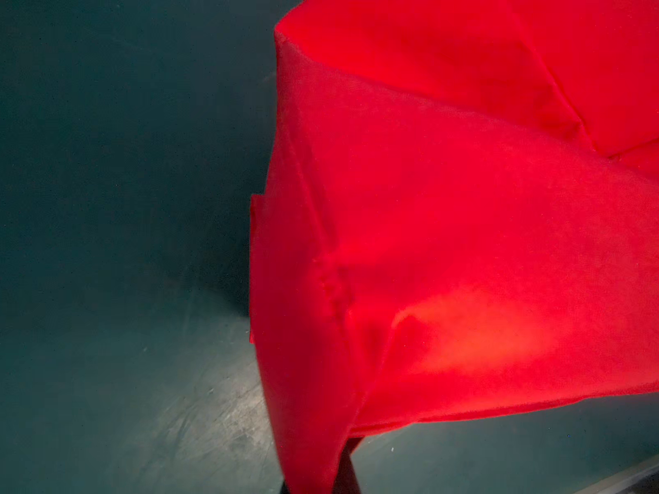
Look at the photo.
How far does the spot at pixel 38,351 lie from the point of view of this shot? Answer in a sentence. The spot at pixel 38,351 has a depth from the camera of 0.139 m.
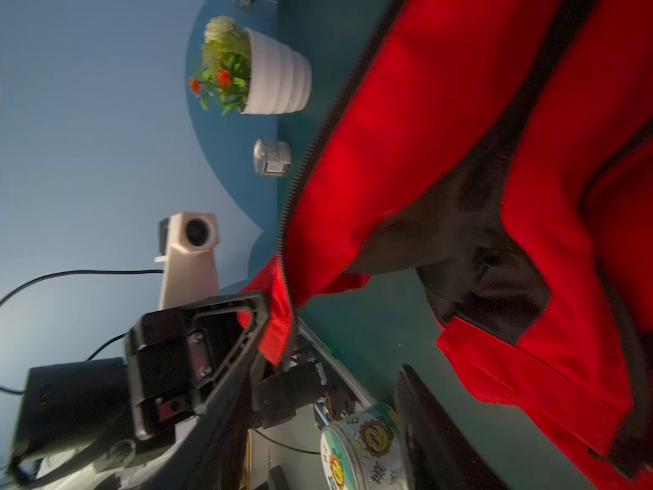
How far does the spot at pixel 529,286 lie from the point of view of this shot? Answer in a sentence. The spot at pixel 529,286 has a depth from the camera of 0.181 m.
